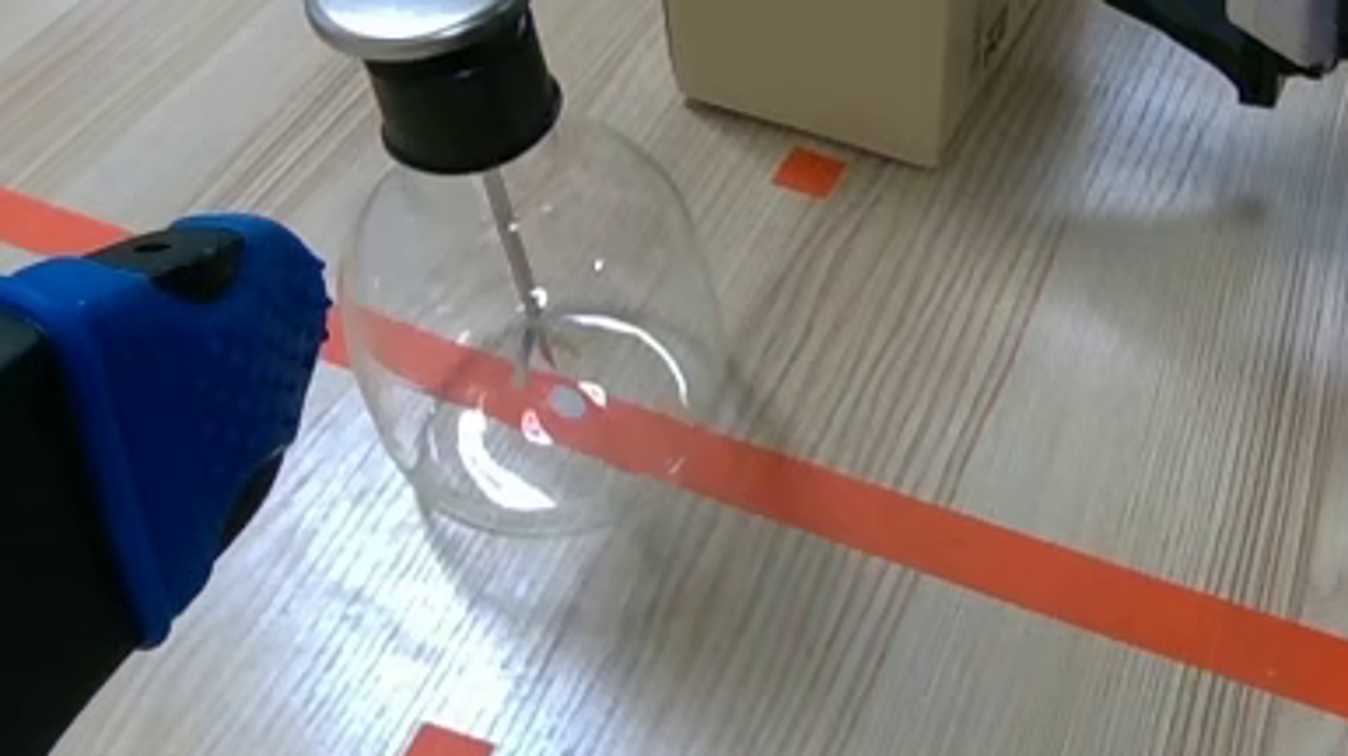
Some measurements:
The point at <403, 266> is 9 cm above the work surface.
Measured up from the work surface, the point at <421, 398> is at 6 cm.
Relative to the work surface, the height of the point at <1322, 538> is 0 cm.
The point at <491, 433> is 5 cm above the work surface.
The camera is 31 cm above the work surface.
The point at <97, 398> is 25 cm above the work surface.
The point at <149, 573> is 23 cm above the work surface.
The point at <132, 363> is 25 cm above the work surface.
